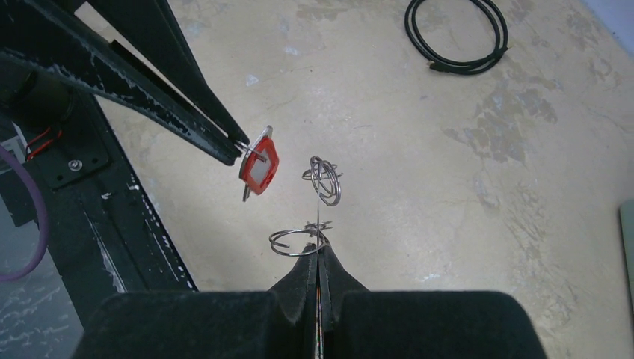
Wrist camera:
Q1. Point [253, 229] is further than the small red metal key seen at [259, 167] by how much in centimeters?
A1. 24.6 centimeters.

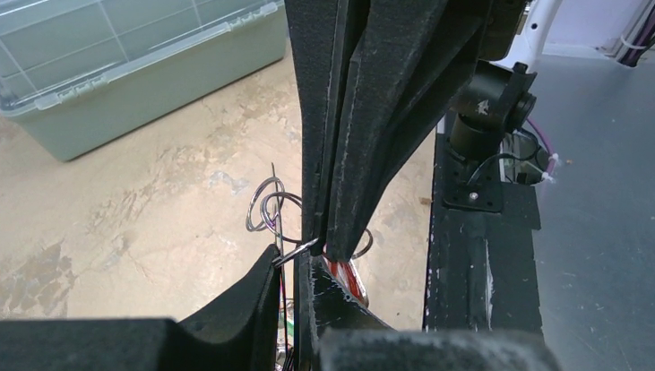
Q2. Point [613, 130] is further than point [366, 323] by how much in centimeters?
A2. 46.5 centimeters.

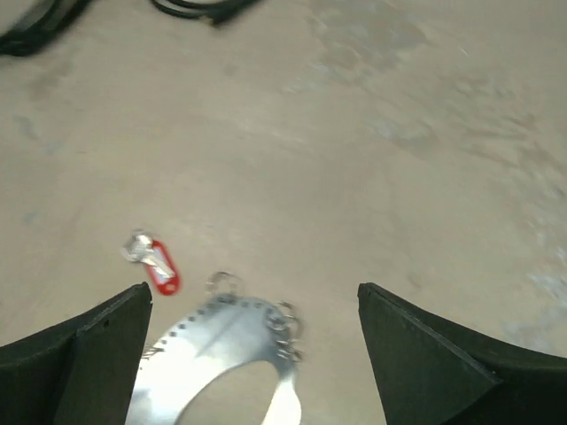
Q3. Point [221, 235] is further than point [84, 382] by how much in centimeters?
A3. 21.7 centimeters.

